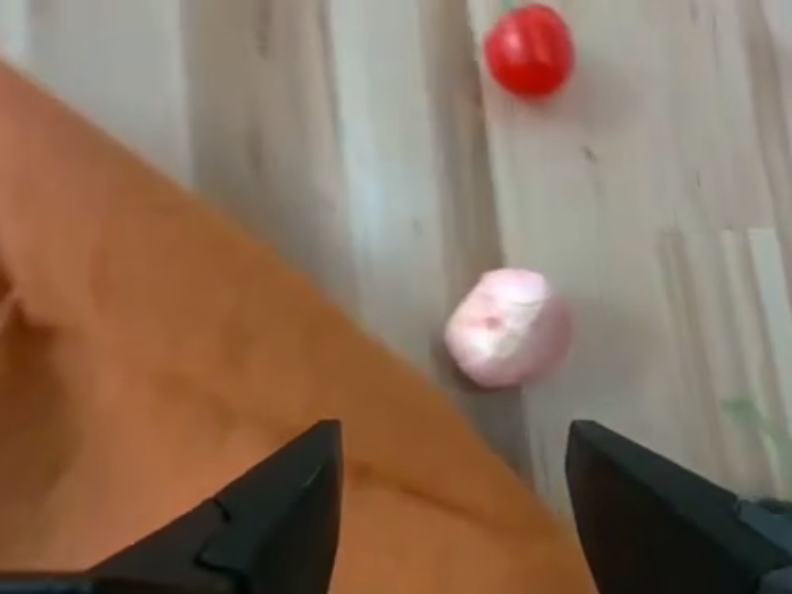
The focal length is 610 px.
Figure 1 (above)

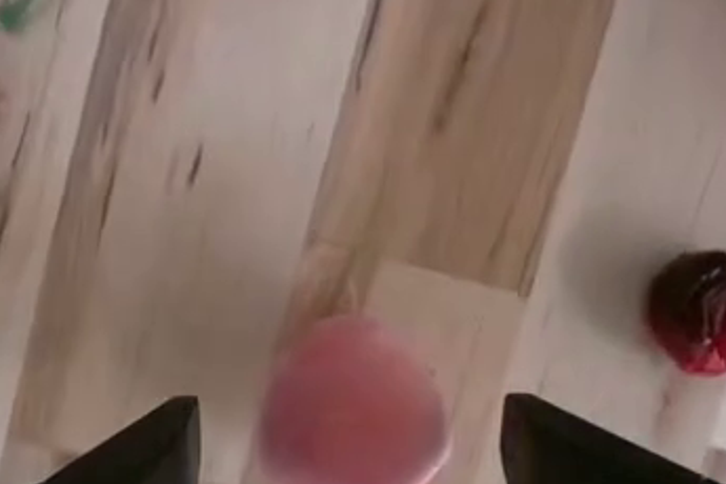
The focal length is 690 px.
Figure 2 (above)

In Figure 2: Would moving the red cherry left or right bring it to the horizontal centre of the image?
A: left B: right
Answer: A
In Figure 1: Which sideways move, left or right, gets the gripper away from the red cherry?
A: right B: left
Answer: B
